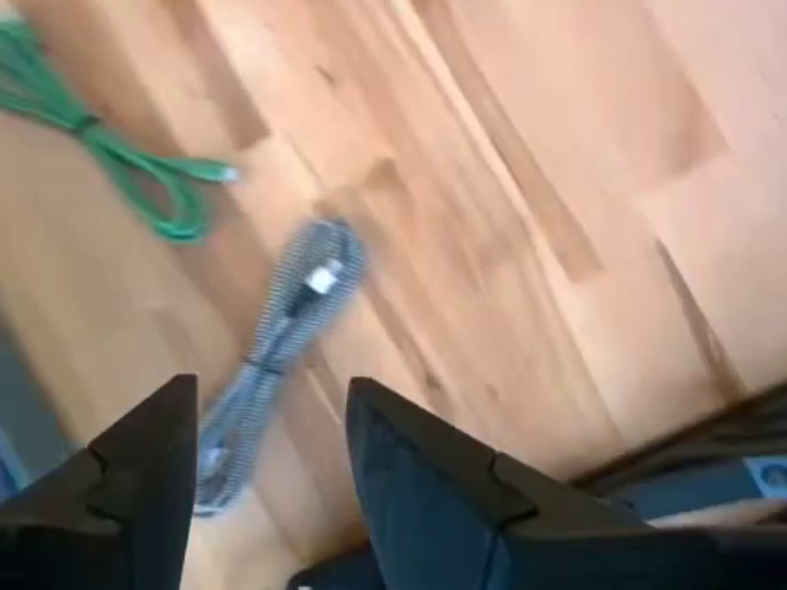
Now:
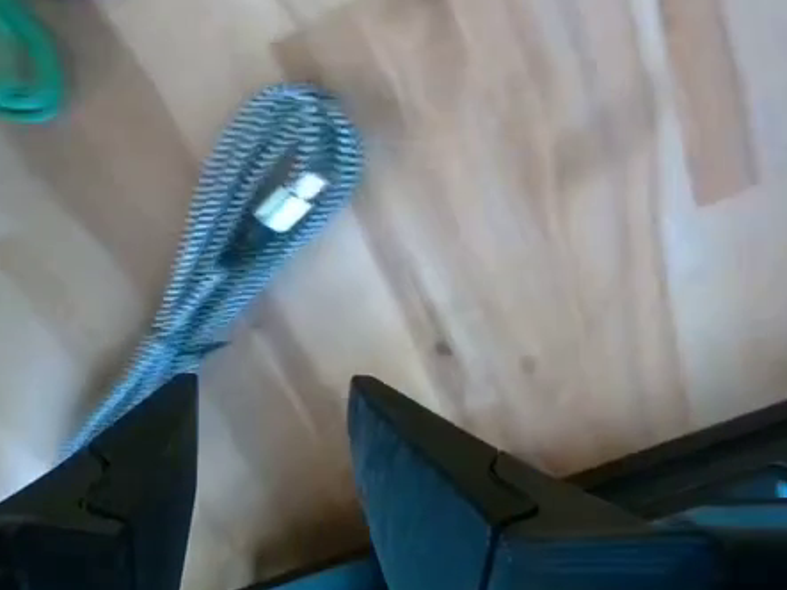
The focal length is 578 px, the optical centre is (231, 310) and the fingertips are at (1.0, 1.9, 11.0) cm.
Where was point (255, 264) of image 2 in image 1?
[308, 316]
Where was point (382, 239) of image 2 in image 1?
[384, 309]
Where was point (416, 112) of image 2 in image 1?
[395, 237]
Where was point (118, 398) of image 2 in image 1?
[221, 406]
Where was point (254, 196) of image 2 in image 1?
[306, 273]
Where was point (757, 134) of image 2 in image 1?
[591, 239]
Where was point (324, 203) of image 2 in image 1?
[344, 279]
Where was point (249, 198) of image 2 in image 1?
[303, 276]
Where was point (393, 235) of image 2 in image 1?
[390, 306]
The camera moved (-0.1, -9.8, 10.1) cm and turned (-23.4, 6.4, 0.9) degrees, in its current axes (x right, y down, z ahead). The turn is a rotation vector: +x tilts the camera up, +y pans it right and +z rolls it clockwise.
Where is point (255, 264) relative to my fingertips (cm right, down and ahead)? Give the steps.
Same point in image 1: (308, 316)
Lens distortion: small
With the camera's turn undone = (308, 316) rotated by (23.4, -6.4, -0.9) degrees = (244, 67)
Parallax in y = 67 - 264 = -197 px
Pixels from centre = 67 - 310 = -243 px
Depth = (focal length * move down - pixels from centre * move ahead) / parallax = (578 * (-9.8) - (-243) * 10.1) / (-197) = (-5664.4 - (-2454.3)) / (-197) = -3210.1 / (-197) = 16.3 cm
Right of the camera = (x - centre x) * depth / focal length = (255 - 231) * 16.3 / 578 = 0.7 cm
Down from the camera = (y - centre y) * depth / focal length = (264 - 310) * 16.3 / 578 = -1.3 cm
From the fingertips = (right, down, depth) - fingertips = (0.7, -1.3, 16.3) - (1.0, 1.9, 11.0) = (-0.3, -3.2, 5.3) cm
If I closed now, would that point be between the fingertips? no
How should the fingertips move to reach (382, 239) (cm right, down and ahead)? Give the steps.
Same point in image 1: (384, 309)
Lens distortion: small
With the camera's turn undone = (384, 309) rotated by (23.4, -6.4, -0.9) degrees = (324, 59)
Parallax in y = 59 - 239 = -180 px
Pixels from centre = 59 - 310 = -251 px
Depth = (focal length * move down - pixels from centre * move ahead) / parallax = (578 * (-9.8) - (-251) * 10.1) / (-180) = (-5664.4 - (-2535.1)) / (-180) = -3129.3 / (-180) = 17.4 cm
Right of the camera = (x - centre x) * depth / focal length = (382 - 231) * 17.4 / 578 = 4.5 cm
Down from the camera = (y - centre y) * depth / focal length = (239 - 310) * 17.4 / 578 = -2.1 cm
From the fingertips = (right, down, depth) - fingertips = (4.5, -2.1, 17.4) - (1.0, 1.9, 11.0) = (3.5, -4.0, 6.4) cm
If I closed now, would that point be between the fingertips? no
